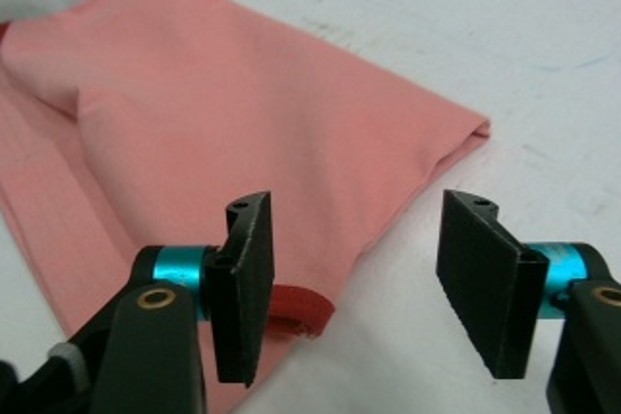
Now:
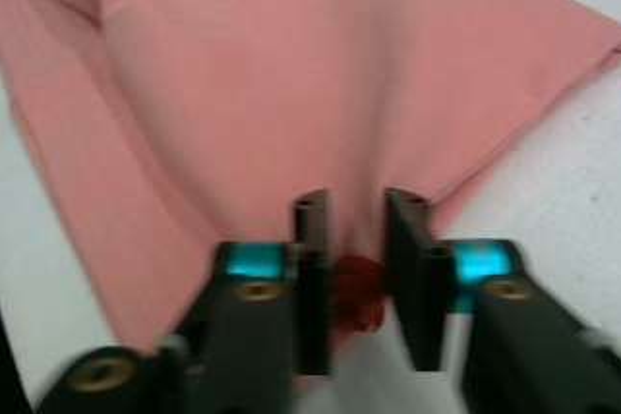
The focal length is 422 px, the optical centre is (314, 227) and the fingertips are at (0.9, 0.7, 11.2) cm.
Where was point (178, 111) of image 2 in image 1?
[142, 189]
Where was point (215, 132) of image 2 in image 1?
[172, 206]
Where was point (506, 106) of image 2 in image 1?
[400, 178]
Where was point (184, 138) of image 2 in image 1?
[147, 211]
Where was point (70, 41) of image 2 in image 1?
[48, 133]
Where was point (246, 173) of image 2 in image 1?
[198, 237]
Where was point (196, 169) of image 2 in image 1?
[156, 235]
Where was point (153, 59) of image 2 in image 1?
[122, 148]
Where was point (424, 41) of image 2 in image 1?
[338, 131]
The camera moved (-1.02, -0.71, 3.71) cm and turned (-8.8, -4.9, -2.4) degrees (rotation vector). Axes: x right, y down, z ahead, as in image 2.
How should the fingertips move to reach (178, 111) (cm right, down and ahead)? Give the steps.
In image 1: (142, 189)
Lens distortion: small
Without the rotation = (142, 189) rotated by (8.8, 4.9, 2.4) degrees = (182, 118)
Shift in y = 118 - 111 = 7 px, too small to triangulate
Depth by eye ≈ 15.9 cm
Right of the camera = (x - centre x) · depth / focal length = (178 - 314) · 15.9 / 422 = -5.1 cm
Down from the camera = (y - centre y) · depth / focal length = (111 - 227) · 15.9 / 422 = -4.4 cm
Offset = (right, down, depth) - fingertips = (-5.1, -4.4, 15.9) - (0.9, 0.7, 11.2) = (-6.0, -5.1, 4.7) cm
Between the fingers? no
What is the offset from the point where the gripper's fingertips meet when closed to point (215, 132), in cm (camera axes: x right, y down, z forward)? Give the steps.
In image 1: (172, 206)
Lens distortion: small
Without the rotation = (172, 206) rotated by (8.8, 4.9, 2.4) degrees = (211, 136)
Shift in x = 211 - 215 = -4 px, too small to triangulate
Depth by eye ≈ 15.1 cm
Right of the camera = (x - centre x) · depth / focal length = (215 - 314) · 15.1 / 422 = -3.5 cm
Down from the camera = (y - centre y) · depth / focal length = (132 - 227) · 15.1 / 422 = -3.4 cm
Offset = (right, down, depth) - fingertips = (-3.5, -3.4, 15.1) - (0.9, 0.7, 11.2) = (-4.4, -4.1, 3.9) cm
Between the fingers? no
